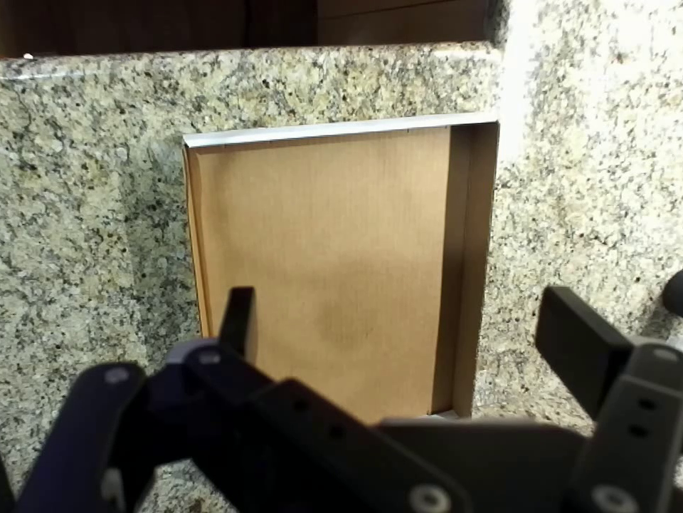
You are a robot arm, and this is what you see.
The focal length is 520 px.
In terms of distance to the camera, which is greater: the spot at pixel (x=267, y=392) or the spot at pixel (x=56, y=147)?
The spot at pixel (x=56, y=147)

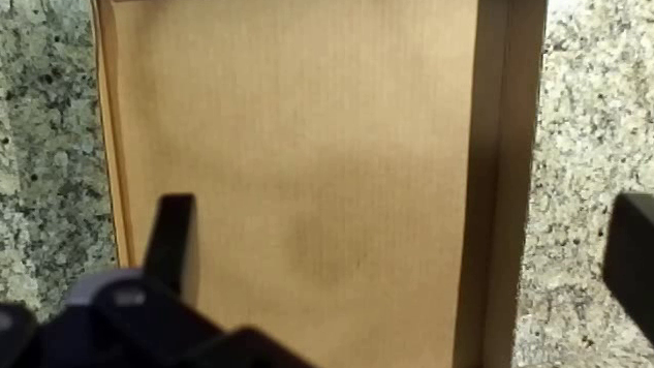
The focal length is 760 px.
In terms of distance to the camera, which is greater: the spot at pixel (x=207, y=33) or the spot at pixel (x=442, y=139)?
The spot at pixel (x=442, y=139)

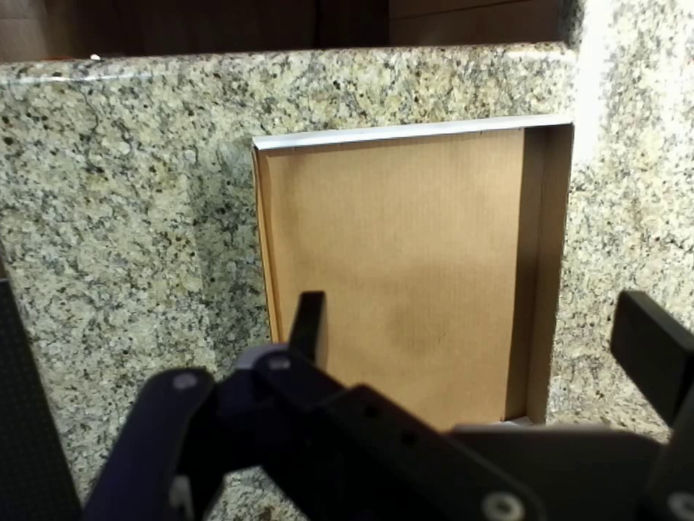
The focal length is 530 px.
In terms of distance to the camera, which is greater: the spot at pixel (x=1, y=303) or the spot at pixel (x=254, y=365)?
The spot at pixel (x=1, y=303)

